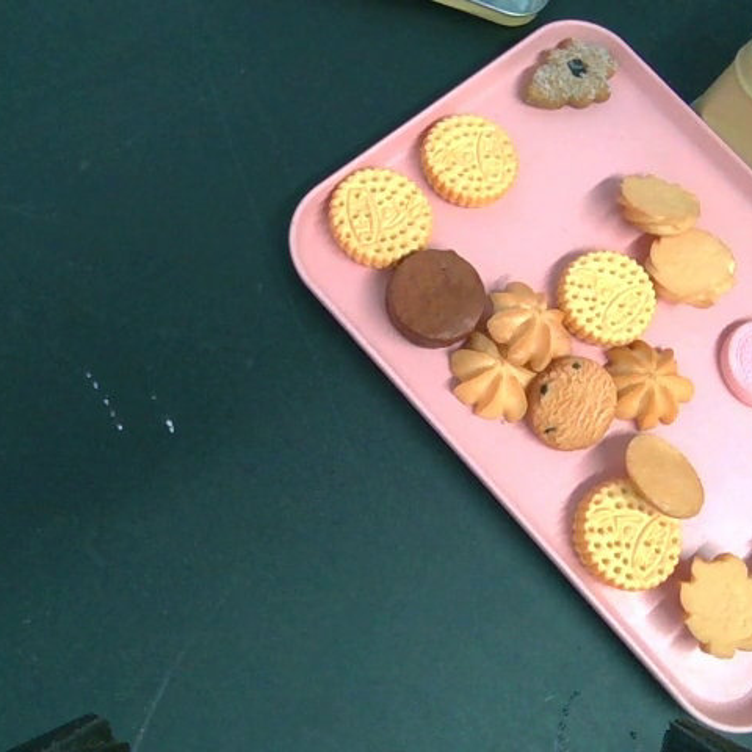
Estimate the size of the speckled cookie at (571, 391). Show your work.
Real span ≈ 4.1 cm
Opposite edges: (571, 357), (571, 450)
Span in the image = 450 − 357 = 93 px
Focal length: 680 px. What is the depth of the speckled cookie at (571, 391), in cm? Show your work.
Depth = focal length × real span / span in the image = 680 × 4.1 / 93 = 30.0 cm
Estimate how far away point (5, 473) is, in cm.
27.6
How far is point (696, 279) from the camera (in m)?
0.323
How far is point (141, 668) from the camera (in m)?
0.265
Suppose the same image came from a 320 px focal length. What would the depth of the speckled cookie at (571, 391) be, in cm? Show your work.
Depth = focal length × real span / span in the image = 320 × 4.1 / 93 = 14.1 cm
